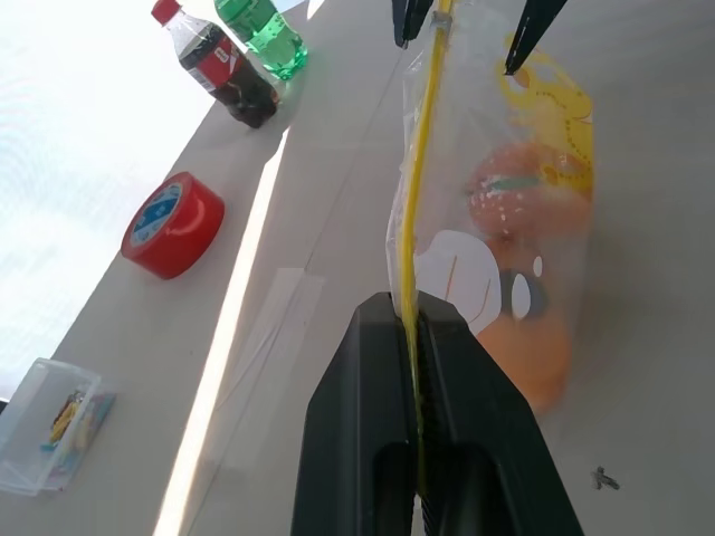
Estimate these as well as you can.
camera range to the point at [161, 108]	82 cm
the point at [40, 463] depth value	37 cm
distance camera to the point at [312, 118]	47 cm
